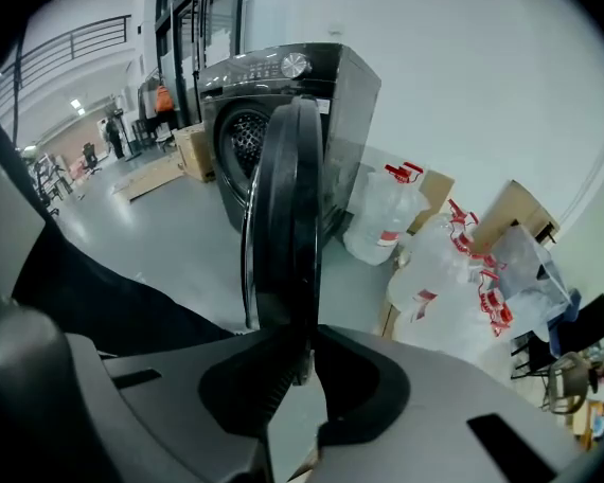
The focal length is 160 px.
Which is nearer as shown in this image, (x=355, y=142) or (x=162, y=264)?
(x=355, y=142)

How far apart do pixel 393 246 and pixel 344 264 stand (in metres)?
0.28

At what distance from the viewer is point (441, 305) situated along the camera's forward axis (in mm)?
479

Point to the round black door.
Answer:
(281, 194)

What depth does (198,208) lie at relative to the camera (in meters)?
1.12

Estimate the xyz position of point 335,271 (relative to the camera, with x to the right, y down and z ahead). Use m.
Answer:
(0.176, 0.160, 0.825)

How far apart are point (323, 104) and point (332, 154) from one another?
0.458ft

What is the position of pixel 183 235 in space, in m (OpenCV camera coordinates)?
(-0.782, -0.042, 0.933)

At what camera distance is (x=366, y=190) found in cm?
71.8

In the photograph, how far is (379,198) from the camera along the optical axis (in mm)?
652

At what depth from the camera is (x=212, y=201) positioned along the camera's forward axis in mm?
1172

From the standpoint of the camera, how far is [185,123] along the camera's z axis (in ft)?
7.29

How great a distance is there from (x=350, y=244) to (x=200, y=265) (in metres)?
0.84

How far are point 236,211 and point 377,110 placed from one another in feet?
3.42

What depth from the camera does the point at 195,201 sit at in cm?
117.3

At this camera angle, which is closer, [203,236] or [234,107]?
[234,107]

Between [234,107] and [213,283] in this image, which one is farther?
[213,283]

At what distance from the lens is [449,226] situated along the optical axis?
51.1 cm

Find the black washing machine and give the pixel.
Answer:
[281, 72]
